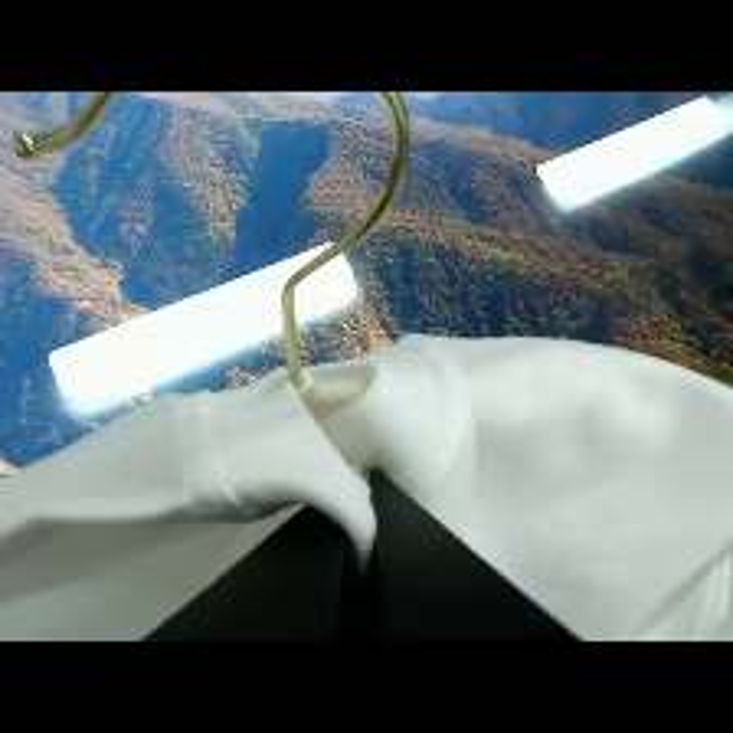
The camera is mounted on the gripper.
**Work out how far the surface at (400, 112) is from the camera's viewpoint.**
72.3 centimeters

**Work out how far the surface at (168, 142) is from the camera's viewpoint.**
66.1 centimeters

**Work out how far the surface at (593, 161) is from the camera's viewpoint.**
77.1 centimeters

**Work out how far the surface at (718, 305) is from the camera's viewpoint.**
74.1 centimeters

**Work out how far the surface at (266, 338) is from the camera's viewpoint.**
61.4 centimeters

**Work out how far the surface at (152, 328) is from the camera's viewpoint.**
59.6 centimeters

**What's the distance to the surface at (469, 211) from the camera position?**
71.3 centimeters

**How distant is the surface at (400, 112) from the surface at (718, 305)?**
34.9 centimeters

